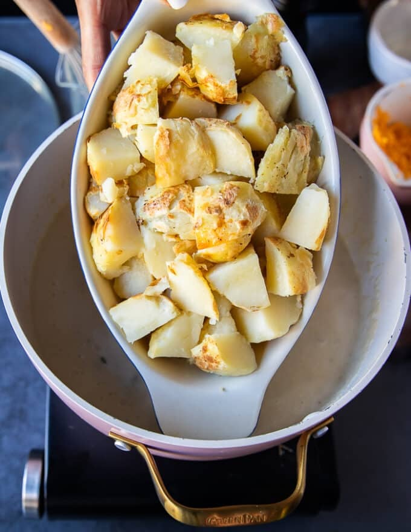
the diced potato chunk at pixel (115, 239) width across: 0.035 meters.
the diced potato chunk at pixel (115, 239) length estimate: 0.055 meters.
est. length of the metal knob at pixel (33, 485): 0.052 meters.
